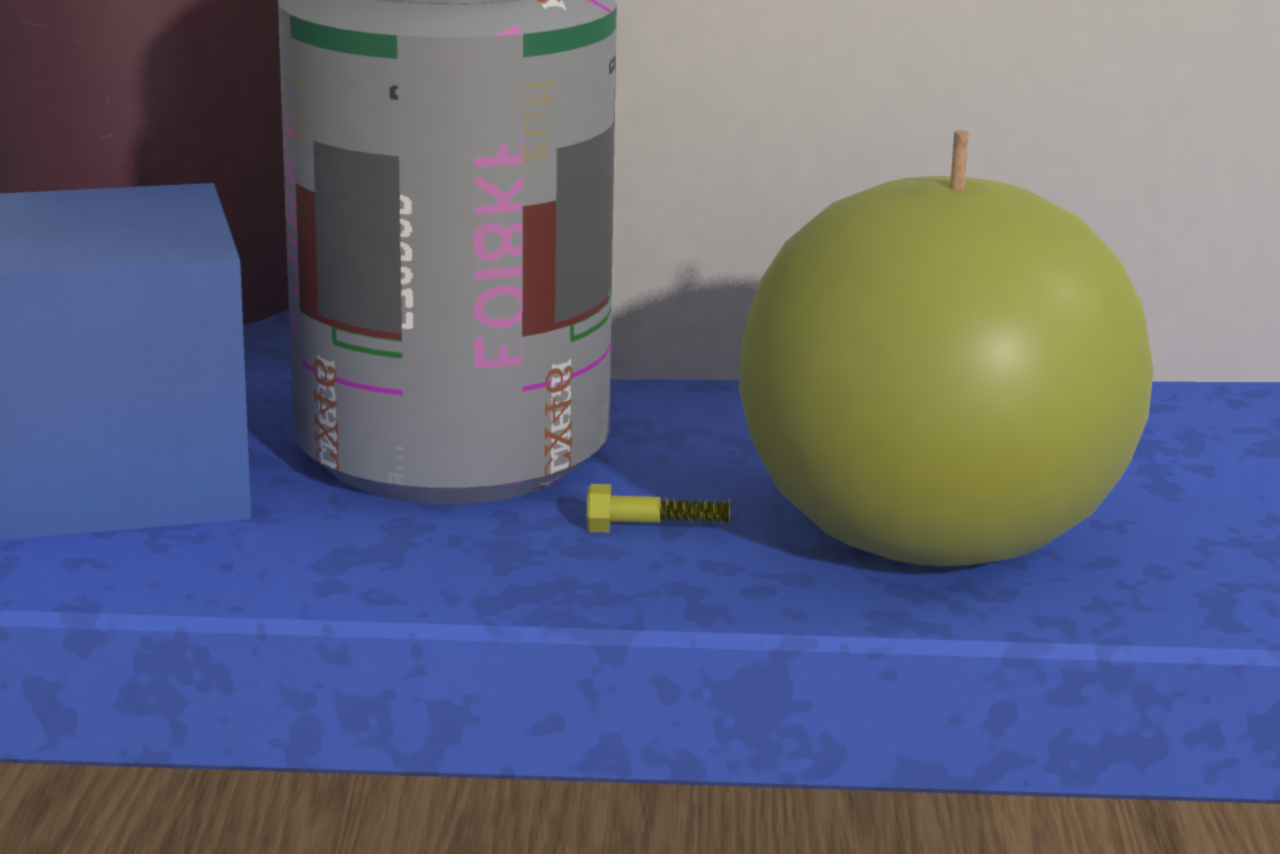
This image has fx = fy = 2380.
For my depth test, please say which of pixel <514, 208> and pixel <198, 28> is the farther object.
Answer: Pixel <198, 28>
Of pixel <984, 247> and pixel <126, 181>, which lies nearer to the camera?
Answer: Pixel <984, 247>
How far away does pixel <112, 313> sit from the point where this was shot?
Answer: 0.425 metres
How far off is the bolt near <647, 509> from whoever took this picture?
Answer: 0.442 metres
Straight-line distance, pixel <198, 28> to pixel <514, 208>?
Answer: 0.123 metres
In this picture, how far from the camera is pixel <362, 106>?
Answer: 0.423 metres
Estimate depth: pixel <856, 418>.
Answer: 0.400 metres
